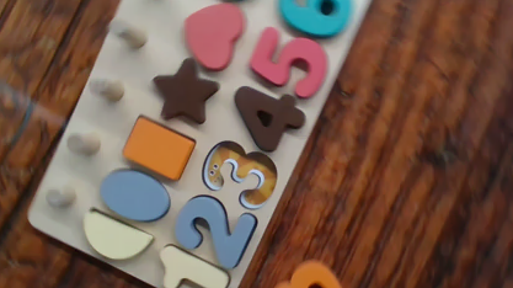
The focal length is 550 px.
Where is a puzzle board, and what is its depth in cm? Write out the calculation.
Position in the image: (153, 14)
Endpoints: (105, 44), (308, 135)
Size in the image = √((308 − 105)² + (135 − 44)²) = 222 px
Actual size ≈ 14.2 cm
Depth = focal length × actual size / size in the image = 550 × 14.2 / 222 = 35.2 cm
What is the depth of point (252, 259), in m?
0.359
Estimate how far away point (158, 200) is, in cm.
35.0
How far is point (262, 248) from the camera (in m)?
0.360
